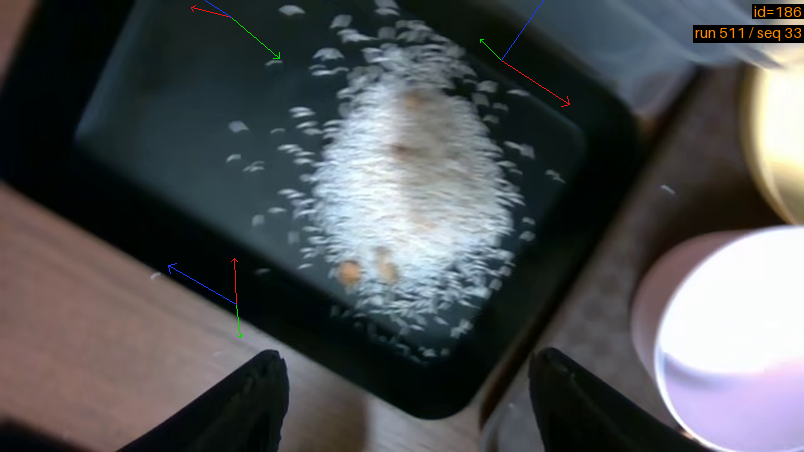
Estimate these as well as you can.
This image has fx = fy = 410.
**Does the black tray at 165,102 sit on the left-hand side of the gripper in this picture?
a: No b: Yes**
b

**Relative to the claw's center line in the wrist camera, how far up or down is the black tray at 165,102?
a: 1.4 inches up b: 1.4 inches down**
a

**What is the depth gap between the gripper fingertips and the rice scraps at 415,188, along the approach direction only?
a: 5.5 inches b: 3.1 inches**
a

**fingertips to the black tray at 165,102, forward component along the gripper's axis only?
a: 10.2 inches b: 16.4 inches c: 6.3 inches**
c

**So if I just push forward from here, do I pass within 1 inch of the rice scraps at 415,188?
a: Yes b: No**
a

